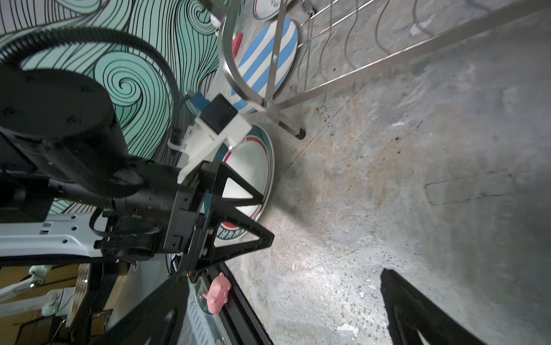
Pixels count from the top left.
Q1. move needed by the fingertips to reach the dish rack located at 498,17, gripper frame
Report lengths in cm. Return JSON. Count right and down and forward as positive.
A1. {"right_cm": 12.5, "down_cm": -11.1, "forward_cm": 7.3}

